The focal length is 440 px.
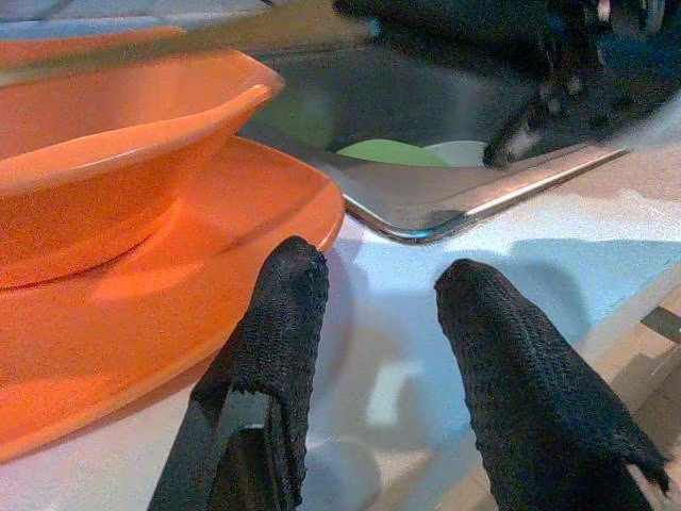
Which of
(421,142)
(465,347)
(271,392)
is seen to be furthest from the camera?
(421,142)

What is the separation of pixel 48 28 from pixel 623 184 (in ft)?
1.791

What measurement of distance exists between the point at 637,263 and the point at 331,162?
0.556ft

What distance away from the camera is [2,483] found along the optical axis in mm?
104

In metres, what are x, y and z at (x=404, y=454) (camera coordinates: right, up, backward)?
(0.017, -0.056, -0.123)

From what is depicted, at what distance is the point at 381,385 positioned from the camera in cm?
13.9

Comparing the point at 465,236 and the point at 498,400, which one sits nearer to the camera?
the point at 498,400

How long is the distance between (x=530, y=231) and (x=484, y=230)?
2.5 cm

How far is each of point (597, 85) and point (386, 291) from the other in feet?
0.335

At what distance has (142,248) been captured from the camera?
0.570ft

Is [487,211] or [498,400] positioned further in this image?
[487,211]

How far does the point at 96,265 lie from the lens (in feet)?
0.529

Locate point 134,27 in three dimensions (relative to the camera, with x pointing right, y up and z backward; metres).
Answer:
(-0.239, 0.262, -0.484)

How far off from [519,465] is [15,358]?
136mm

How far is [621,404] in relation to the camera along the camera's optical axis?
61 mm

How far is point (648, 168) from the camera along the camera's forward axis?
11.20 inches

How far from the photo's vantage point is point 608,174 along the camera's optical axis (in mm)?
273

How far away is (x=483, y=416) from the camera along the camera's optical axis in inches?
2.99

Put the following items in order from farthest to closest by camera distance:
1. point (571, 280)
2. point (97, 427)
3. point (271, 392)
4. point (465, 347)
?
point (571, 280) → point (97, 427) → point (465, 347) → point (271, 392)

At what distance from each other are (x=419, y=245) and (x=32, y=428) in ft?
0.495

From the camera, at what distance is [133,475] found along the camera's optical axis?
4.28 inches

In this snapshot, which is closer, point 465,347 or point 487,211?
point 465,347

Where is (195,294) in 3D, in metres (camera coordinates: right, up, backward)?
(-0.053, -0.013, -0.152)
